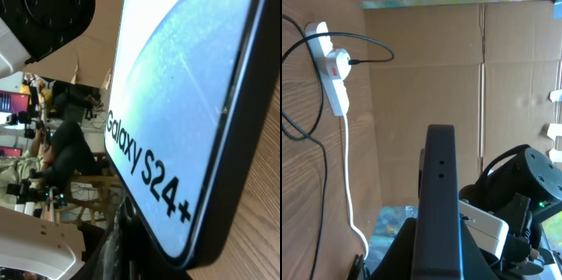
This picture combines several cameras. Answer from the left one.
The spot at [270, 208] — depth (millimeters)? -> roughly 269 millimeters
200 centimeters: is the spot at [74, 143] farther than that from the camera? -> no
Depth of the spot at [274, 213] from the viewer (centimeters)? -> roughly 27 centimeters
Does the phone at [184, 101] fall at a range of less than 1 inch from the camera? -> no
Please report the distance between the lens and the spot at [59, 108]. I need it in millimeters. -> roughly 2827 millimeters
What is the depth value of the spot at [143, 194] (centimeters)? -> roughly 7 centimeters
